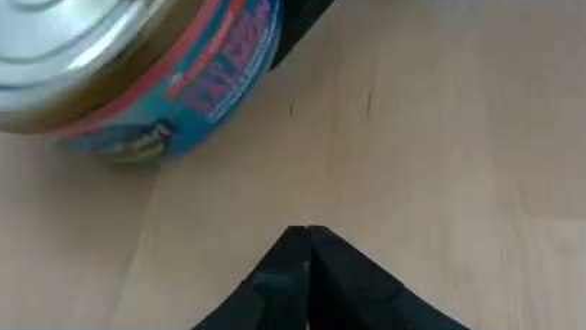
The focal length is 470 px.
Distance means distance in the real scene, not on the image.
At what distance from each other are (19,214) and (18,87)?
4.4 cm

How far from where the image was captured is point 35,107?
0.09m

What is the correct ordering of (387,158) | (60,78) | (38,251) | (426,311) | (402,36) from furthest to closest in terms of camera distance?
(402,36) → (387,158) → (38,251) → (60,78) → (426,311)

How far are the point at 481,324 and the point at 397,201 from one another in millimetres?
36

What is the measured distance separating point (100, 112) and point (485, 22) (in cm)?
13.9

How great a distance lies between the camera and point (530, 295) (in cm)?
11.8

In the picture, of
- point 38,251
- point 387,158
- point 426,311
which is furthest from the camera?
point 387,158

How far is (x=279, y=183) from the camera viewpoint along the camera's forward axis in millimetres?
132

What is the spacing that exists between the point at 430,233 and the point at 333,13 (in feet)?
0.29

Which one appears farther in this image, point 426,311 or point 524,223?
point 524,223

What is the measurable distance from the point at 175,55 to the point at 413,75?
0.09 m

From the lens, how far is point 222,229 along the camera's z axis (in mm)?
123

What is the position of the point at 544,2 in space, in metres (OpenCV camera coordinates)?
(0.093, -0.060, 0.180)

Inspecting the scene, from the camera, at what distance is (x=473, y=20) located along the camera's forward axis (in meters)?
0.17

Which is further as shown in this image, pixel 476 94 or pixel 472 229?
pixel 476 94

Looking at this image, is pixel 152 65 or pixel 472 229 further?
pixel 472 229

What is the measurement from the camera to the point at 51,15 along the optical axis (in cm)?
9.7

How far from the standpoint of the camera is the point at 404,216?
0.421 feet

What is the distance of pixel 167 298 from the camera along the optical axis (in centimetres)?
11.2

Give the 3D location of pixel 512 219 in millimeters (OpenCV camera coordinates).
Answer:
(58, 15, 130)

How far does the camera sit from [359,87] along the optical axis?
0.15 metres

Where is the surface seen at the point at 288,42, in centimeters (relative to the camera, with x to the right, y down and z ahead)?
(-0.2, -3.4, 12.9)

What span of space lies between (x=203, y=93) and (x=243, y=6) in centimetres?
2.2
